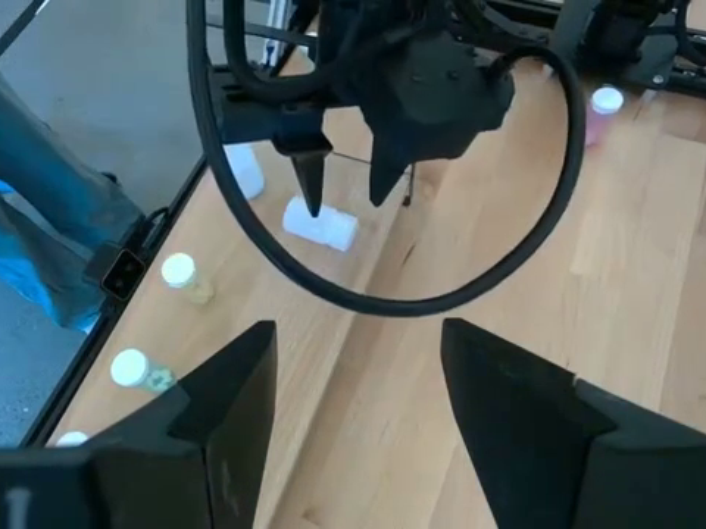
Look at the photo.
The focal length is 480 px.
Question: In this picture, how far from the camera is the point at [296, 229]? I need it in inches. Answer in JSON.
Answer: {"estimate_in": 16.7}

Question: Give me the direct distance from the point at [181, 229] to the point at [296, 229]. I need it in inches. Answer in JSON.
Answer: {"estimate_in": 4.7}

Question: What is the Euclidean distance between the point at [568, 473] and the point at [621, 213]? I need it in inches. Answer in JSON.
Answer: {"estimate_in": 19.0}

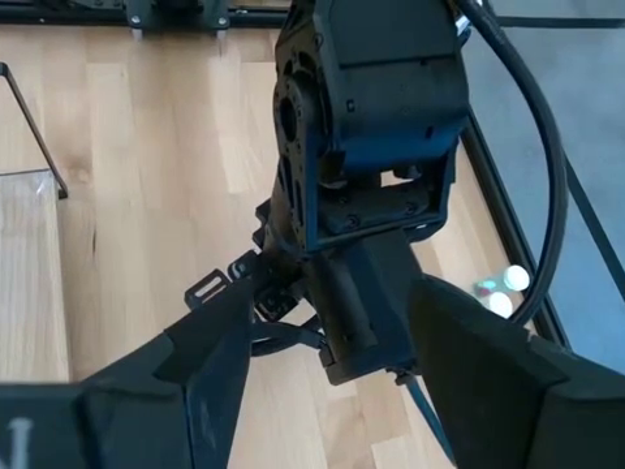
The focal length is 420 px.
Question: In this picture, how far from the camera is the point at [43, 253]? I need it in inches. Answer in JSON.
Answer: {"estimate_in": 13.8}

Question: Give me the direct distance from the point at [43, 253] to the point at [512, 149]. I need it in inches. Answer in JSON.
Answer: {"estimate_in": 77.0}

Question: What is the Euclidean distance between the point at [624, 194] and the point at [180, 270]? I need it in inches. Answer in JSON.
Answer: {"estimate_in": 88.2}

